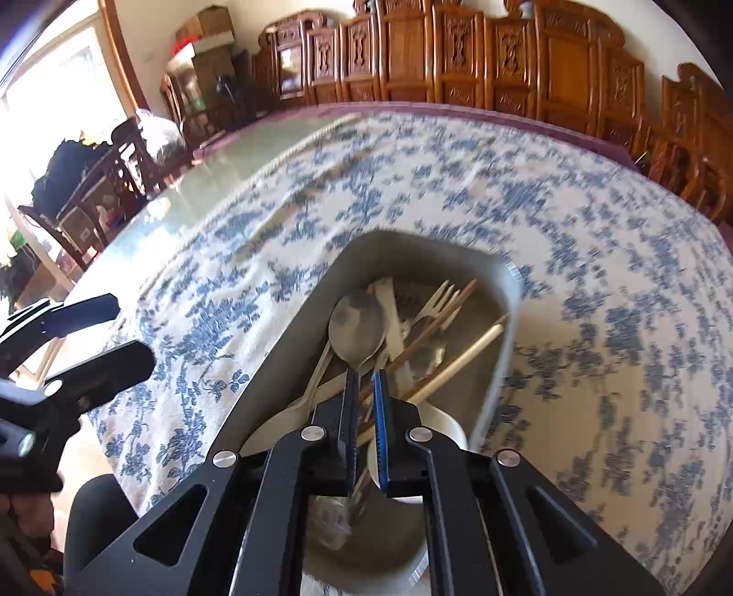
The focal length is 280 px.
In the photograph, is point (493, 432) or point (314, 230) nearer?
point (493, 432)

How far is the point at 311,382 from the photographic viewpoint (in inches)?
7.09

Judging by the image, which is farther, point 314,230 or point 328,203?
point 328,203

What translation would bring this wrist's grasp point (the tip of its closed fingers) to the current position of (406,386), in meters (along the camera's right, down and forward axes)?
(0.025, 0.011, 0.040)

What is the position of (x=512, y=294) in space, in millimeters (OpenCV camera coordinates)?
(94, -10, 162)

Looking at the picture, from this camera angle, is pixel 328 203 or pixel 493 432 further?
pixel 328 203

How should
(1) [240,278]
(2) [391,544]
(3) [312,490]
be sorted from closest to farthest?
(3) [312,490]
(2) [391,544]
(1) [240,278]

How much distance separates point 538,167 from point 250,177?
489 mm

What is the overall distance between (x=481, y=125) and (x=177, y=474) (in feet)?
2.344

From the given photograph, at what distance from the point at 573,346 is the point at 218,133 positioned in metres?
1.791

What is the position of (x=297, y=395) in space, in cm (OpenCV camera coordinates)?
(-4.7, 5.9, 18.6)

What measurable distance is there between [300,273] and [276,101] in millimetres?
1696

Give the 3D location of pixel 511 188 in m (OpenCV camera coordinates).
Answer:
(0.190, -0.157, 0.306)

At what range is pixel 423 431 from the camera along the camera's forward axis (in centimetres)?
8.1

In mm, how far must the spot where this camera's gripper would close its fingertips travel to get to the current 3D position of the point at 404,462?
59

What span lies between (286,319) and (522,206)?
0.290 m

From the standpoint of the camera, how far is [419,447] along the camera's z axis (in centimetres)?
7.4

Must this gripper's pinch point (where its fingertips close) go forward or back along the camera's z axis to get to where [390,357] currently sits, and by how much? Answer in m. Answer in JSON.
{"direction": "forward", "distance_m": 0.048}

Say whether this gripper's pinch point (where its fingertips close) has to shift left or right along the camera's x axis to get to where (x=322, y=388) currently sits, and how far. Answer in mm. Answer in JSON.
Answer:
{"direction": "left", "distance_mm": 29}

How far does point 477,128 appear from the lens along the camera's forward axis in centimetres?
44.8

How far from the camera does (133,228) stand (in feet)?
1.566

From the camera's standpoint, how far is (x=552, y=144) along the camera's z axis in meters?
0.391

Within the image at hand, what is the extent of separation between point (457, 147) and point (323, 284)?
375mm

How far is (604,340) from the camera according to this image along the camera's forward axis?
171mm

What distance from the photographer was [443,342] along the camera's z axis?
185 millimetres

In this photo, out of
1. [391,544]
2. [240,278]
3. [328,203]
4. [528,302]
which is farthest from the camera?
[328,203]

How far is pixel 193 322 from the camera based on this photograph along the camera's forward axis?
25.4 cm
